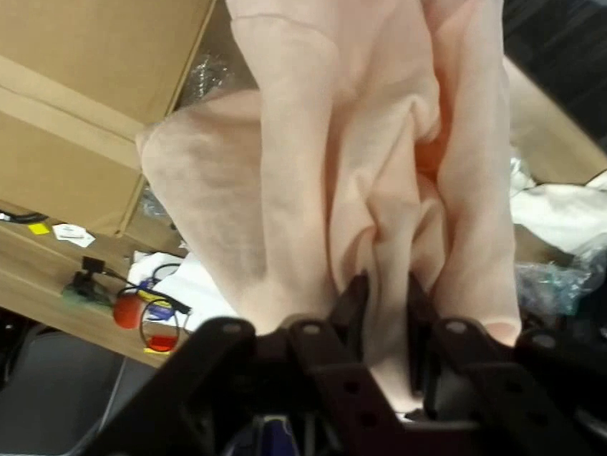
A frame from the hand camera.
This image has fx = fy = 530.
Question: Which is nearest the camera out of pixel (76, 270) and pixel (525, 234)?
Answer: Pixel (525, 234).

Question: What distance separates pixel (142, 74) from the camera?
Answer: 46.8 cm.

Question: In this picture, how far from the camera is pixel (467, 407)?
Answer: 10.3 cm.

